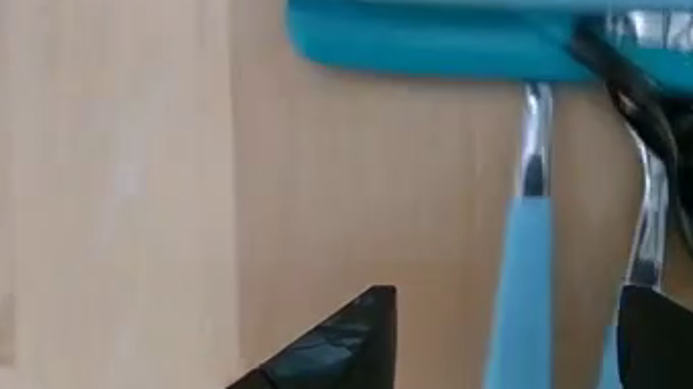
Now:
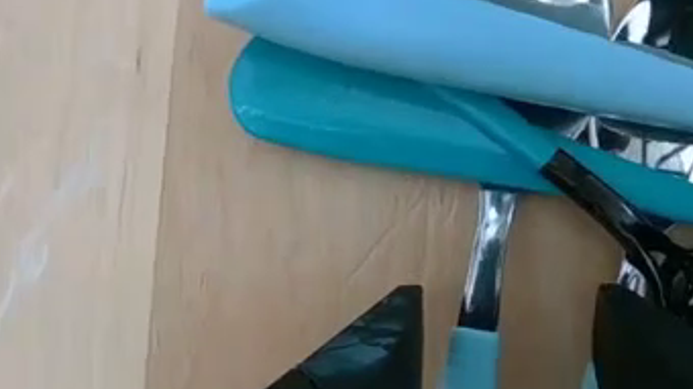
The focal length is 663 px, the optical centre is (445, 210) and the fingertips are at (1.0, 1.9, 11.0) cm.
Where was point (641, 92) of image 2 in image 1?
out of view
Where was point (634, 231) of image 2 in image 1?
[655, 102]
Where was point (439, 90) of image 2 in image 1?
[469, 8]
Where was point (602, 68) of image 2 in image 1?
out of view
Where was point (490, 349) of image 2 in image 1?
[543, 219]
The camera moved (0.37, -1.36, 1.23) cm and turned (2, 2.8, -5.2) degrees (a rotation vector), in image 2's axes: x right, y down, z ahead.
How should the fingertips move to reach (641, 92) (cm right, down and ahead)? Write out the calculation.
Match in image 1: out of view, so can't triangulate
Depth ≈ 9.5 cm
Right of the camera = (x - centre x) · depth / focal length = (641 - 445) · 9.5 / 663 = 2.8 cm
Down from the camera = (y - centre y) · depth / focal length = (92 - 210) · 9.5 / 663 = -1.7 cm
From the fingertips = (right, down, depth) - fingertips = (2.8, -1.7, 9.5) - (1.0, 1.9, 11.0) = (1.8, -3.6, -1.5) cm
Would the fingertips close on that exact spot? no
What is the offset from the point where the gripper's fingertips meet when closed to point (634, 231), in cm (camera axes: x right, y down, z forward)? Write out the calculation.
Match in image 1: (655, 102)
Lens distortion: small
Without the rotation = (655, 102) rotated by (-2, -2.8, 5.2) degrees = (627, 145)
Disparity in y = 145 - 231 = -86 px
Pixels from centre = 145 - 210 = -65 px
Depth = (focal length · move down - pixels from centre · move ahead) / disparity = (663 · (-1.36) - (-65) · 1.23) / (-86) = (-901.68 - (-79.95)) / (-86) = -821.73 / (-86) = 9.6 cm
Right of the camera = (x - centre x) · depth / focal length = (634 - 445) · 9.6 / 663 = 2.7 cm
Down from the camera = (y - centre y) · depth / focal length = (231 - 210) · 9.6 / 663 = 0.3 cm
From the fingertips = (right, down, depth) - fingertips = (2.7, 0.3, 9.6) - (1.0, 1.9, 11.0) = (1.7, -1.6, -1.4) cm
Would the fingertips close on that exact spot? no
